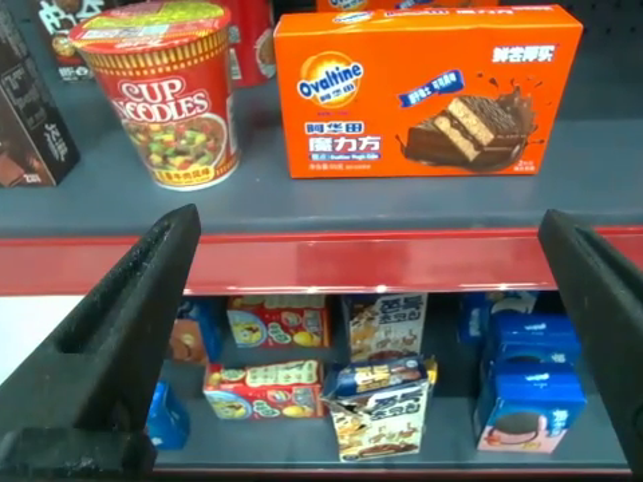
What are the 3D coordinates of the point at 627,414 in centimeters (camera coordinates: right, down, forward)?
(5.9, 3.3, 8.2)

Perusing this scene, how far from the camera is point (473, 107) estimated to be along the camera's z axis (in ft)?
0.90

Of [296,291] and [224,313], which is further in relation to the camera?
[224,313]

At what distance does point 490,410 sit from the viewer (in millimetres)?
512

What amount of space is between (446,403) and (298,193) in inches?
17.36

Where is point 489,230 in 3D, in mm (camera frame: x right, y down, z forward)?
(106, -6, 272)

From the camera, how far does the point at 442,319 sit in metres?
0.68

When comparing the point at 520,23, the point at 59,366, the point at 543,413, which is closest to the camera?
the point at 59,366

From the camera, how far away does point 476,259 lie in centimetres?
27.8

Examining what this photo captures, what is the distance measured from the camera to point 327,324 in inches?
24.76

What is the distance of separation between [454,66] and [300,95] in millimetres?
93

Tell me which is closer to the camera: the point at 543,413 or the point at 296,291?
the point at 296,291

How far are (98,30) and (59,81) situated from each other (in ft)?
0.85

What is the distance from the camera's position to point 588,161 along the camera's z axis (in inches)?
12.52

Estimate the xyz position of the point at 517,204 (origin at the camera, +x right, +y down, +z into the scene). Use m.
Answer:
(0.129, -0.024, 0.285)

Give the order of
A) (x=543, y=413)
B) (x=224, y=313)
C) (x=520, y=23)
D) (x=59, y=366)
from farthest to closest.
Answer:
(x=224, y=313) → (x=543, y=413) → (x=520, y=23) → (x=59, y=366)

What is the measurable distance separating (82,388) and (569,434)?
664 mm

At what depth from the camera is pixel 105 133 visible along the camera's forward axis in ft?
1.27

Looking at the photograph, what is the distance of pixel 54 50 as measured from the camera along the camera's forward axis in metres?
0.45

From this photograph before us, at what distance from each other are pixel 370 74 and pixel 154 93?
0.417 feet

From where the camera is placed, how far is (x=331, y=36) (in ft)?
0.82

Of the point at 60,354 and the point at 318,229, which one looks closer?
the point at 60,354

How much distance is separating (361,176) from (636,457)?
25.0 centimetres
